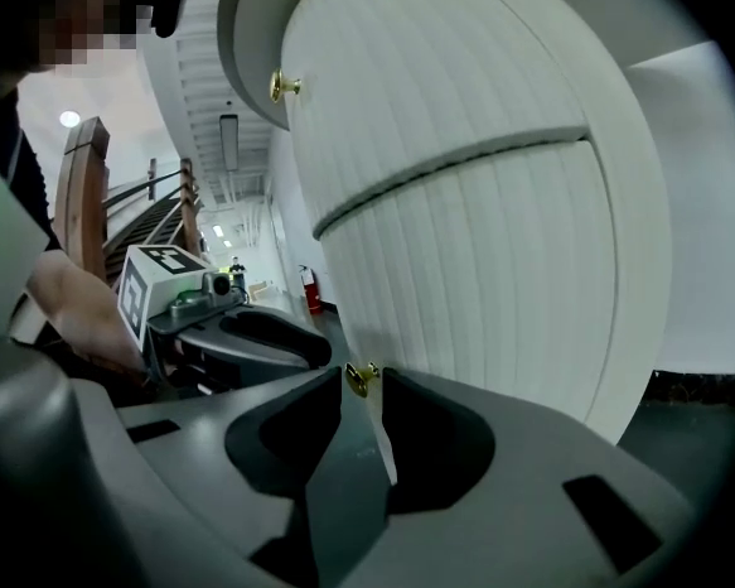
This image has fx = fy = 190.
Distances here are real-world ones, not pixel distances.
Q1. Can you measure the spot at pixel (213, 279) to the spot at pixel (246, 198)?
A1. 4.482 m

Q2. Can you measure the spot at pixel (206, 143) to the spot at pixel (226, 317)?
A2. 3.300 m

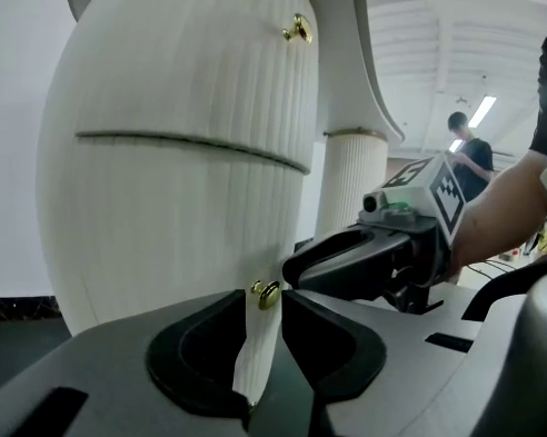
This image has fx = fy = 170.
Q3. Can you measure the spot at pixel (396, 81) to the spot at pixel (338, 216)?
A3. 3.230 m

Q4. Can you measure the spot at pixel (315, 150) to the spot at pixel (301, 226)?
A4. 0.565 m

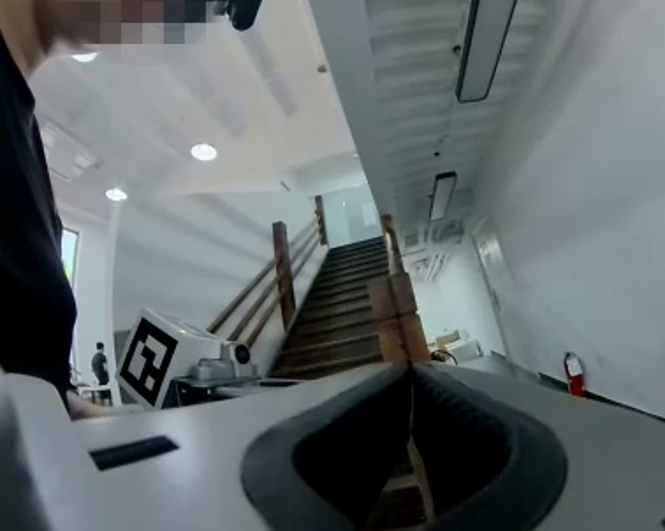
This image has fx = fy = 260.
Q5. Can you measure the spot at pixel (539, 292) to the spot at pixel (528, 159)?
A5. 1.243 m

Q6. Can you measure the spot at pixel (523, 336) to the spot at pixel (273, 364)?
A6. 2.736 m

